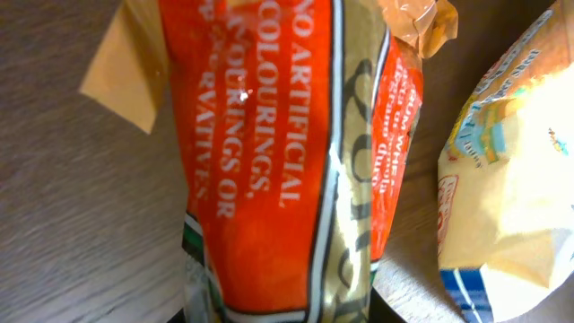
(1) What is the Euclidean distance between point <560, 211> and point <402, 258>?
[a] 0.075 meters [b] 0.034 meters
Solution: [a]
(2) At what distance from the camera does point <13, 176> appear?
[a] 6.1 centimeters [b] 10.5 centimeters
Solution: [b]
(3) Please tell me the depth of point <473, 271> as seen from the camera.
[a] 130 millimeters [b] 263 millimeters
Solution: [a]
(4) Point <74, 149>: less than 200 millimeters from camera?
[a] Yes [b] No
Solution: [a]
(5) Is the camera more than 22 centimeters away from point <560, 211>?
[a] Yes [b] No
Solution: [b]
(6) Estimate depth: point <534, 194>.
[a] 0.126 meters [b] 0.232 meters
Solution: [a]
